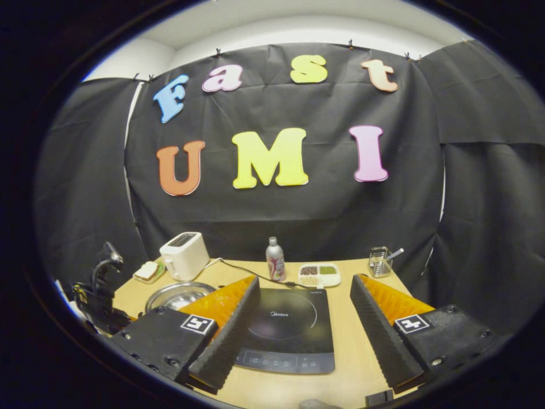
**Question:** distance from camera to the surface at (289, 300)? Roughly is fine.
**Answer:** The depth is 47 centimeters.

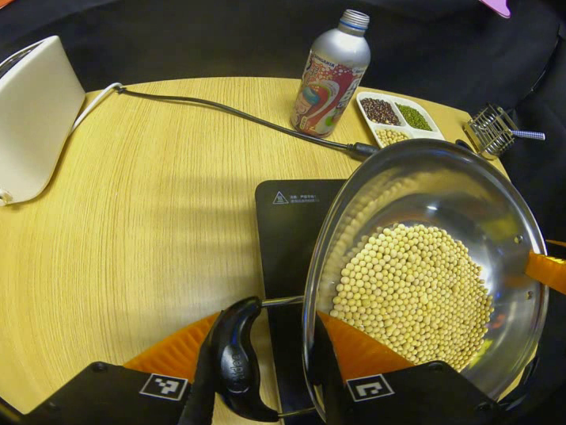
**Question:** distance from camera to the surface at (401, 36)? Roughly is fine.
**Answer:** The depth is 34 centimeters.

